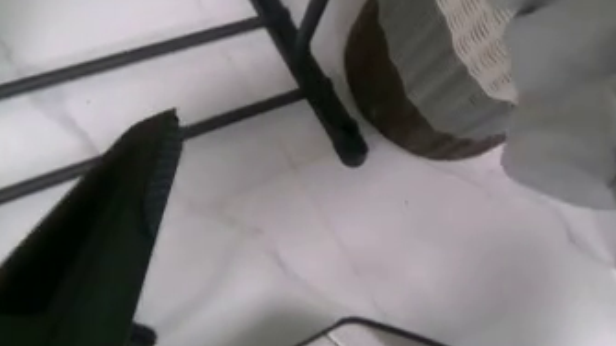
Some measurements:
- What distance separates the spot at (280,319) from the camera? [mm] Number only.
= 805
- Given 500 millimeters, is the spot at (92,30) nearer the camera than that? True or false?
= false
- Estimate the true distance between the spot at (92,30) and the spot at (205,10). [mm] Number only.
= 174
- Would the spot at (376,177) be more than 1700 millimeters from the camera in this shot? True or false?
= false
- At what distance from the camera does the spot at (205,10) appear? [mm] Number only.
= 976
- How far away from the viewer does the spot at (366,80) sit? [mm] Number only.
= 888
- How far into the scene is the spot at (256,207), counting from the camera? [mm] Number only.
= 862
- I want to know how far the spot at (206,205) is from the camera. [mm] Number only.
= 848
